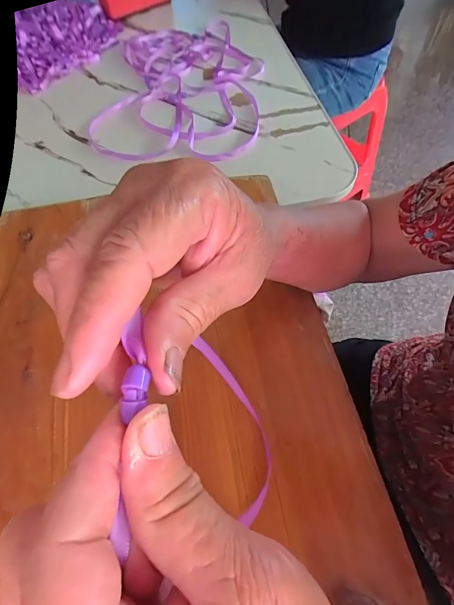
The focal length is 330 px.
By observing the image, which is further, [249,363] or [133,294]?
[249,363]

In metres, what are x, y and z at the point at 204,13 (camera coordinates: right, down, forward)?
(-0.057, -0.727, 0.837)

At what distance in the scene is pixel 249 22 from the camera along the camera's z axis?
2.525 ft

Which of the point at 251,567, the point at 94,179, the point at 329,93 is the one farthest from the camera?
the point at 329,93

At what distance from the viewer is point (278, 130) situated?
20.01 inches

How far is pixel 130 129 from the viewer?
0.535 metres

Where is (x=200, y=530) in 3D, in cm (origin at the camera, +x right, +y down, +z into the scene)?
(-0.7, 6.1, 8.9)

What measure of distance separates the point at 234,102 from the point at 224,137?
0.294 ft

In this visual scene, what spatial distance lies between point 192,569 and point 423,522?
12.37 inches

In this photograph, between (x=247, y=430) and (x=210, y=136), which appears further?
(x=210, y=136)

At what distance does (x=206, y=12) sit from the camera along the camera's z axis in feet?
2.719

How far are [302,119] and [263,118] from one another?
0.203 feet

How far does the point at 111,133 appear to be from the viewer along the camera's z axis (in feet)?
1.728

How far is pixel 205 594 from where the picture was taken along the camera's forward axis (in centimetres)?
8.2

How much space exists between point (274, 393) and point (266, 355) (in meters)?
0.033

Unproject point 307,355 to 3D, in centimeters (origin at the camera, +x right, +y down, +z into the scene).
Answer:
(7.0, 4.6, 28.7)

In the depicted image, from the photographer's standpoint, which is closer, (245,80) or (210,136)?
(210,136)

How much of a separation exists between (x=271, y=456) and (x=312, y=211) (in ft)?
0.627

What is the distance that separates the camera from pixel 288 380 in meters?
0.274

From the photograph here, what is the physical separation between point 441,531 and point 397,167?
1572mm

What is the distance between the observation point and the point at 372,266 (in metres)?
0.323

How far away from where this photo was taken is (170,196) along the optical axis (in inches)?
4.38

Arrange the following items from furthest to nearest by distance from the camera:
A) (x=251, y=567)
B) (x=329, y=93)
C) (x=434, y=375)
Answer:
(x=329, y=93) → (x=434, y=375) → (x=251, y=567)
